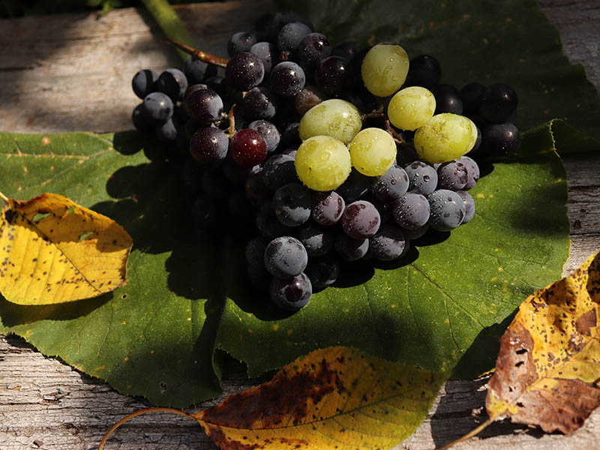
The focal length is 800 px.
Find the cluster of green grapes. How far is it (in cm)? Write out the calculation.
Position in the image: (375, 141)
Endpoints: (297, 153), (468, 118)
Apparent size = sqrt((468 - 297)**2 + (153 - 118)**2) = 175 px
Physical size ~ 6.6 cm
Depth = focal length * physical size / apparent size = 800 * 6.6 / 175 = 30.2 cm
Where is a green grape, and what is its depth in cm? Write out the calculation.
Position in the image: (331, 121)
Endpoints: (300, 124), (360, 118)
Apparent size = sqrt((360 - 300)**2 + (124 - 118)**2) = 60 px
Physical size ~ 2.3 cm
Depth = focal length * physical size / apparent size = 800 * 2.3 / 60 = 30.7 cm
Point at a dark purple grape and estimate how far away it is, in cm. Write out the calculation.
Position in the image: (284, 20)
Endpoints: (268, 27), (305, 17)
Apparent size = sqrt((305 - 268)**2 + (27 - 17)**2) = 38 px
Physical size ~ 1.7 cm
Depth = focal length * physical size / apparent size = 800 * 1.7 / 38 = 35.8 cm
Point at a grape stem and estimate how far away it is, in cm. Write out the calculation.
Position in the image: (199, 53)
Endpoints: (166, 40), (226, 65)
Apparent size = sqrt((226 - 166)**2 + (65 - 40)**2) = 65 px
Physical size ~ 2.8 cm
Depth = focal length * physical size / apparent size = 800 * 2.8 / 65 = 34.5 cm
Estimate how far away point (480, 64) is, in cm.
38.8
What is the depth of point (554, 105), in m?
0.371
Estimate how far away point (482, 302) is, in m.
0.309
